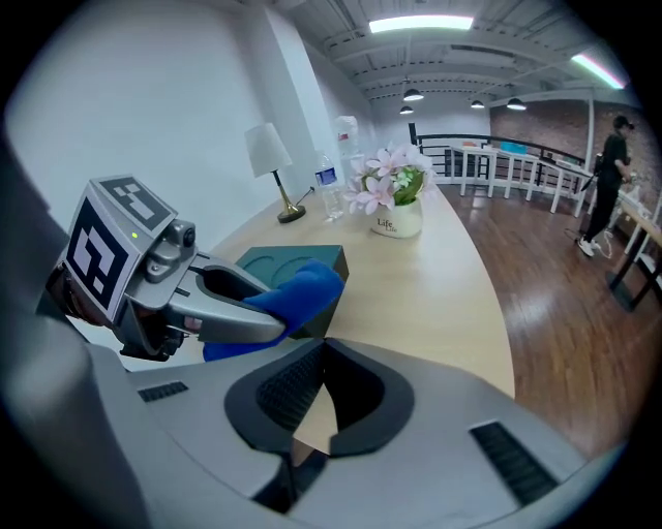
The cloth at (302, 293) is at a depth of 13.7 centimetres.
Looking through the camera, the tray at (294, 257) is about 27.3 centimetres away.
From the tray at (294, 257) to the spot at pixel (391, 163) it is 24.4 centimetres.
As the crow flies, the spot at pixel (405, 127) to the spot at pixel (219, 195) is 580.9 centimetres.
The distance of the spot at pixel (403, 277) from the cloth at (302, 293) is about 19.8 centimetres.
Subtracting the depth of the spot at pixel (403, 277) from that of the spot at pixel (373, 238) gives 11.8 centimetres.
Checking the spot at pixel (219, 195) against the spot at pixel (327, 218), the one with less depth is the spot at pixel (327, 218).
The spot at pixel (391, 163) has a depth from the camera of 24.1 centimetres.
